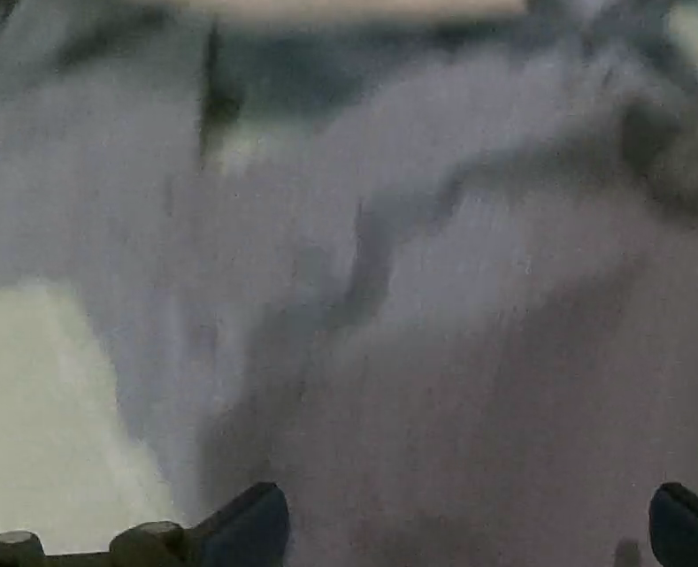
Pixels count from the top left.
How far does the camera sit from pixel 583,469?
~16.0 cm
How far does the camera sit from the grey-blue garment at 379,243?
~19.7 cm
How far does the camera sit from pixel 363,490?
~15.6 cm
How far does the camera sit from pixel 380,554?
~14.7 cm
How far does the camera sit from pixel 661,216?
~21.1 cm
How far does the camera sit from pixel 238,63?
~23.7 cm
